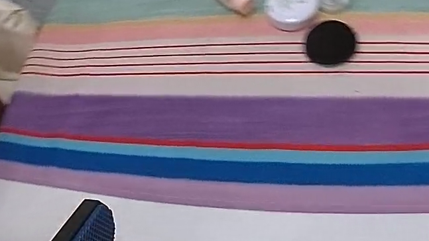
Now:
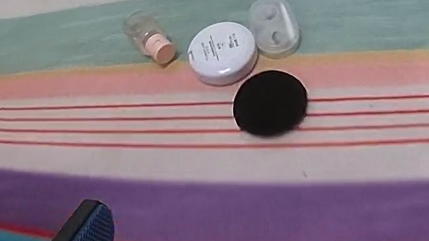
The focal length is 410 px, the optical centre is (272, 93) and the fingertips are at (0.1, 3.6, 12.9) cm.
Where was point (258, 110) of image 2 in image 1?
[323, 47]
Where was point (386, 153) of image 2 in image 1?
[416, 79]
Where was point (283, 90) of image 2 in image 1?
[341, 34]
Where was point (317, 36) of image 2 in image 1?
[363, 0]
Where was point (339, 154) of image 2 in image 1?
[382, 79]
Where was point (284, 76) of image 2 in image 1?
[341, 25]
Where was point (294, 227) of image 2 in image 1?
[350, 127]
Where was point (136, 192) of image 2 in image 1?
[225, 106]
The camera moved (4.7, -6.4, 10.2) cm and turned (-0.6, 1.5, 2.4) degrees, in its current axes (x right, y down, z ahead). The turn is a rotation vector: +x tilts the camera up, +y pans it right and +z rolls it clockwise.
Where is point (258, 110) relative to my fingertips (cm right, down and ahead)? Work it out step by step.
In image 1: (323, 47)
Lens distortion: small
Corrected for the turn = (323, 47) rotated by (0.6, -1.5, -2.4) degrees = (310, 41)
Disparity in y = 41 − 110 = -69 px
Pixels from centre = 41 − 93 = -52 px
Depth = (focal length × move down − pixels from centre × move ahead) / disparity = (410 × (-6.4) − (-52) × 10.2) / (-69) = (-2624 − (-530.4)) / (-69) = -2093.6 / (-69) = 30.3 cm
Right of the camera = (x − centre x) × depth / focal length = (258 − 272) × 30.3 / 410 = -1.0 cm
Down from the camera = (y − centre y) × depth / focal length = (110 − 93) × 30.3 / 410 = 1.3 cm
From the fingertips = (right, down, depth) − fingertips = (-1.0, 1.3, 30.3) − (0.1, 3.6, 12.9) = (-1.1, -2.3, 17.4) cm
Is that point where the fingertips would close? no
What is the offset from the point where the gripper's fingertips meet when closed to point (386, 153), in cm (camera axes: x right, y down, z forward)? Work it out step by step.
In image 1: (416, 79)
Lens distortion: small
Corrected for the turn = (416, 79) rotated by (0.6, -1.5, -2.4) degrees = (403, 69)
Disparity in y = 69 − 153 = -84 px
Pixels from centre = 69 − 93 = -24 px
Depth = (focal length × move down − pixels from centre × move ahead) / disparity = (410 × (-6.4) − (-24) × 10.2) / (-84) = (-2624 − (-244.8)) / (-84) = -2379.2 / (-84) = 28.3 cm
Right of the camera ≈ 8.1 cm
Down from the camera ≈ 4.3 cm
From the fingertips = (right, down, depth) − fingertips = (8.1, 4.3, 28.3) − (0.1, 3.6, 12.9) = (8.0, 0.7, 15.4) cm
Is that point where the fingertips would close? no
